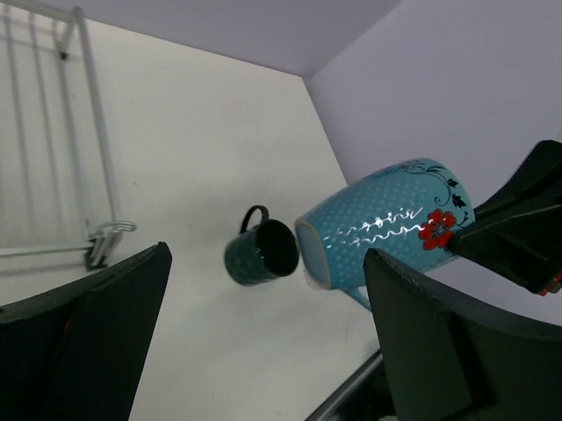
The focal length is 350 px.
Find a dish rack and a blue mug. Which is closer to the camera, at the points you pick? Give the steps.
Dish rack: pixel (47, 197), depth ≈ 40.0 cm
Blue mug: pixel (405, 210), depth ≈ 21.7 cm
Compare the depths: 21.7 < 40.0
Closer: blue mug
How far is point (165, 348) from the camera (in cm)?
42.9
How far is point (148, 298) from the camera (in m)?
0.13
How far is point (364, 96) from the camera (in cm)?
88.0
